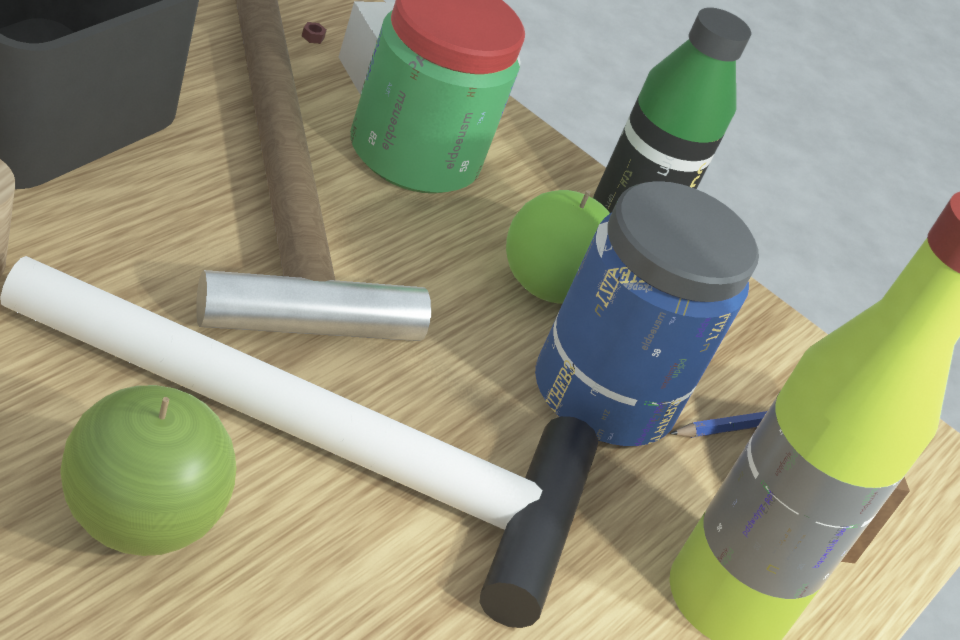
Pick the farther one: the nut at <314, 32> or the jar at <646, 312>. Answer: the nut
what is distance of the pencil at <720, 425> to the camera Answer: about 753 mm
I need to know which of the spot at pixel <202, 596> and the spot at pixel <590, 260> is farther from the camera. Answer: the spot at pixel <590, 260>
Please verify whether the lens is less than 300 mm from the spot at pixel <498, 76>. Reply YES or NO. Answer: NO
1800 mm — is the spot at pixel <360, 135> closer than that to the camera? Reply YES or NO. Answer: YES
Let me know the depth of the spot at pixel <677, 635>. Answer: about 654 mm
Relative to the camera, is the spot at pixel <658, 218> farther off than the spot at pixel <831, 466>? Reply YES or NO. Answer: YES
